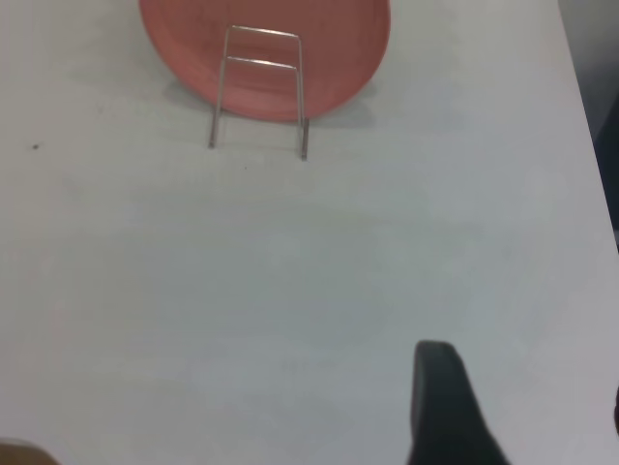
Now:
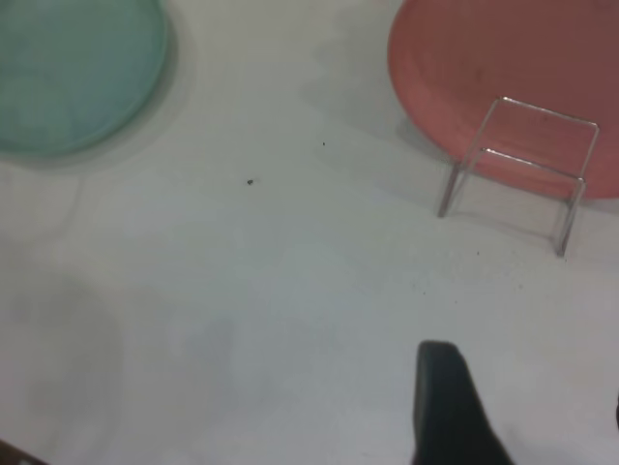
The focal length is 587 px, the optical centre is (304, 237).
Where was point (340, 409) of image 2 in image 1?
[154, 301]
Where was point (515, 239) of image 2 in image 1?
[271, 155]
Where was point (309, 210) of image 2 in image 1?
[96, 160]
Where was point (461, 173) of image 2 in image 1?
[221, 117]
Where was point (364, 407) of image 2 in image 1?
[174, 294]
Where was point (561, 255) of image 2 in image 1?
[304, 159]
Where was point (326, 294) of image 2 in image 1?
[124, 219]
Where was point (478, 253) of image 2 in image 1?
[245, 168]
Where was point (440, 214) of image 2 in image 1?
[210, 145]
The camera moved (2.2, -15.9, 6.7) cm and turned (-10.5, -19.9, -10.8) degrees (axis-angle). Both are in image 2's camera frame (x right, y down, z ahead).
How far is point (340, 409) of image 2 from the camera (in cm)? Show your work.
Match in image 1: (154, 301)
Lens distortion: small
Without the rotation = (154, 301) rotated by (10.5, 19.9, 10.8) degrees = (362, 183)
Shift in y = 183 - 409 = -226 px
Pixels from centre = 183 - 237 = -54 px
Depth = (focal length · move down - pixels from centre · move ahead) / shift = (587 · (-15.9) - (-54) · 6.7) / (-226) = (-9333.3 - (-361.8)) / (-226) = -8971.5 / (-226) = 39.7 cm
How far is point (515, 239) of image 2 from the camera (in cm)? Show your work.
Match in image 1: (271, 155)
Lens distortion: small
Without the rotation = (271, 155) rotated by (10.5, 19.9, 10.8) degrees = (512, 49)
Shift in y = 49 - 239 = -190 px
Pixels from centre = 49 - 237 = -188 px
Depth = (focal length · move down - pixels from centre · move ahead) / shift = (587 · (-15.9) - (-188) · 6.7) / (-190) = (-9333.3 - (-1259.6)) / (-190) = -8073.7 / (-190) = 42.5 cm
